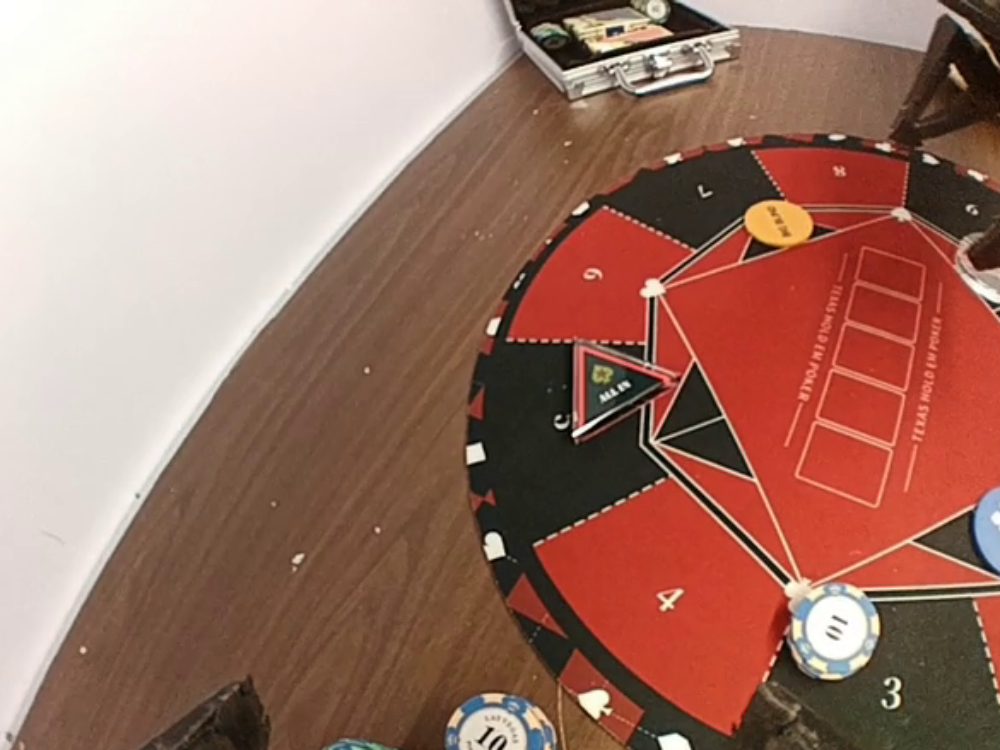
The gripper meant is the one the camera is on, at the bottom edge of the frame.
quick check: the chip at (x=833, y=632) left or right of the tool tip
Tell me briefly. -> Hmm, right.
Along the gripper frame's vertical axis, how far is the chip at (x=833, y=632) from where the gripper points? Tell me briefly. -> It's 7.7 centimetres down in the gripper's frame.
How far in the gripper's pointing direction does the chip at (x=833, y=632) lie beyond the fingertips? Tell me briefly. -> 8.9 centimetres along the approach axis.
